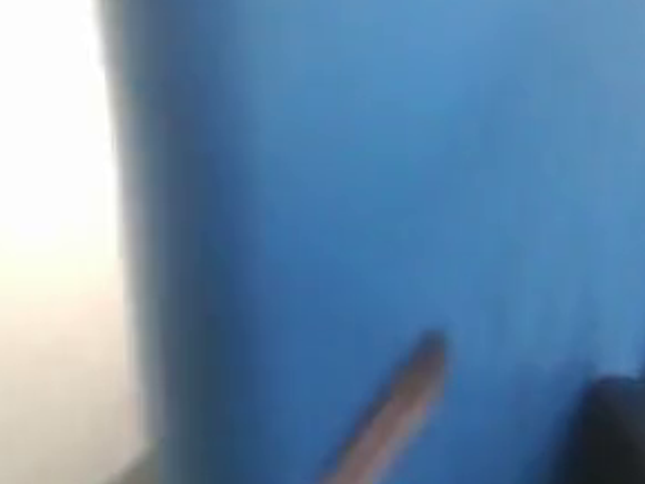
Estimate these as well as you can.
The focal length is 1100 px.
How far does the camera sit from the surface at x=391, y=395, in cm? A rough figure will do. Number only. 7
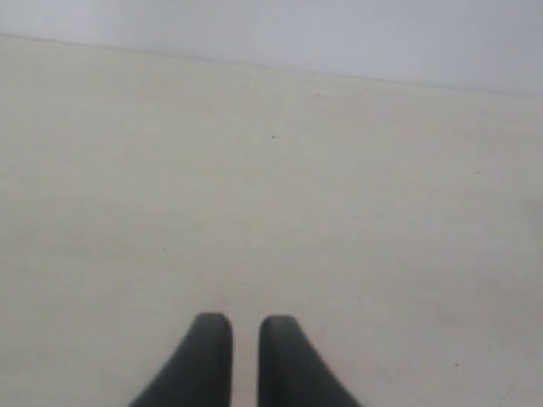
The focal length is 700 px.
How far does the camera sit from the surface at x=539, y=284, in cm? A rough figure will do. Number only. 44
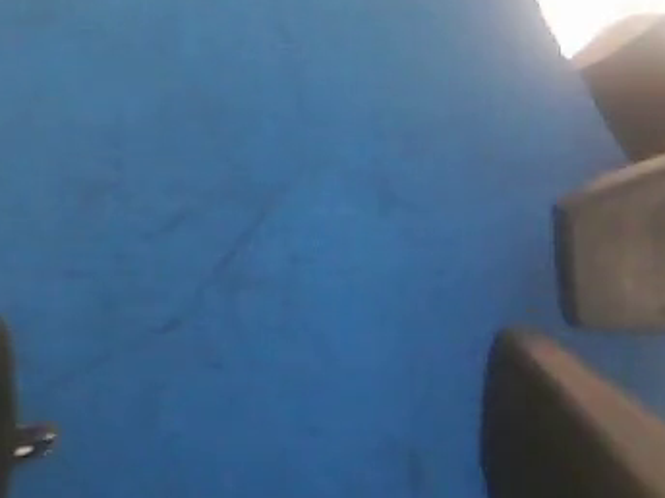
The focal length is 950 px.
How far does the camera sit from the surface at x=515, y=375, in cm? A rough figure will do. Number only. 11
